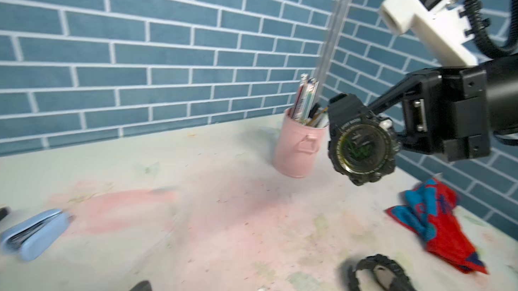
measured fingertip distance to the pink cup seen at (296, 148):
15.0 in.
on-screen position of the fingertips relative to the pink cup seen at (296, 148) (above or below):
Below.
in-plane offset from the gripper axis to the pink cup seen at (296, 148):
Right: 2.0 in, down: 5.0 in.
